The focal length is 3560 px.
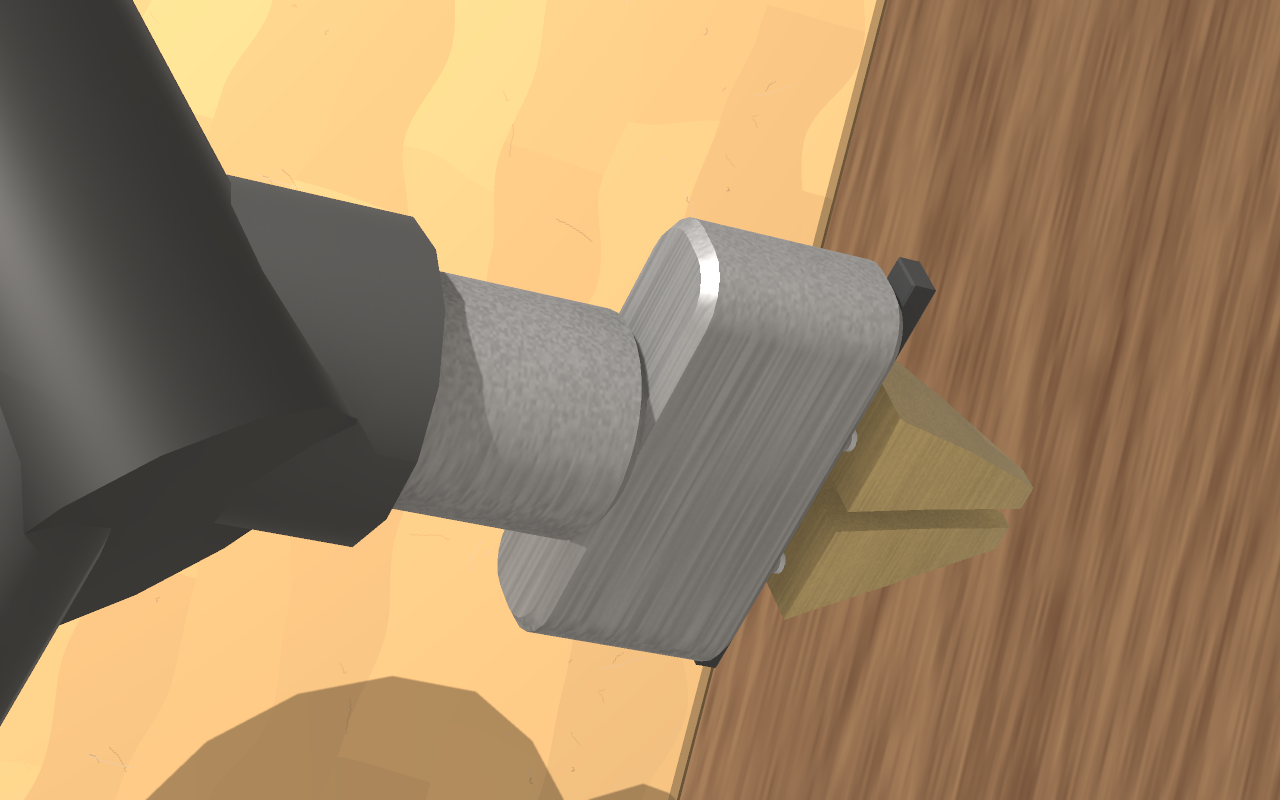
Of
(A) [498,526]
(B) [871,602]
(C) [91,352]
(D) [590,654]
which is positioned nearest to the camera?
(C) [91,352]

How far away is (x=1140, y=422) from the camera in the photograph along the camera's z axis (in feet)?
5.84

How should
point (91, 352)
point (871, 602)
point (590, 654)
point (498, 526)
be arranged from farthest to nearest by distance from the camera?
point (871, 602) > point (590, 654) > point (498, 526) > point (91, 352)

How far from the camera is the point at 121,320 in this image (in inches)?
24.96

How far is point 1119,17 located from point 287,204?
1.20 metres

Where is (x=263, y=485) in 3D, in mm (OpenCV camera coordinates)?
(-72, 16, 676)

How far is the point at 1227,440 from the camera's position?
1.78m

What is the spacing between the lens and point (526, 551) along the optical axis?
75.1 centimetres

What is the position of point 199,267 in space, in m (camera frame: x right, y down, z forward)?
(-0.080, -0.024, 0.647)

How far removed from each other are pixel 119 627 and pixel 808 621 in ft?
3.01

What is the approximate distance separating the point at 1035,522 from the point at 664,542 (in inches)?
41.26

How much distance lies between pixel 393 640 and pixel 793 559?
14.1cm

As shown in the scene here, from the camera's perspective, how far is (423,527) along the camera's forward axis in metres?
0.87

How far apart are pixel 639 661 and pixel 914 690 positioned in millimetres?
900

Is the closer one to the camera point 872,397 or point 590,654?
point 872,397

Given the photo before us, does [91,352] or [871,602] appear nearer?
[91,352]

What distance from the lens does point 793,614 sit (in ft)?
2.50

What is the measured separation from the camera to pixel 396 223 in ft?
2.29

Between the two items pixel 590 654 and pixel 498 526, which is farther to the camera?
pixel 590 654

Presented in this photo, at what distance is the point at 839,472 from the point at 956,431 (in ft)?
0.09

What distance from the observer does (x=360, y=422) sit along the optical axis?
67.5 cm

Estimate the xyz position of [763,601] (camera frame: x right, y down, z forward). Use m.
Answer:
(0.061, 0.100, 1.759)

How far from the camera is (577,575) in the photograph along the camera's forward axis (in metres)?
0.74
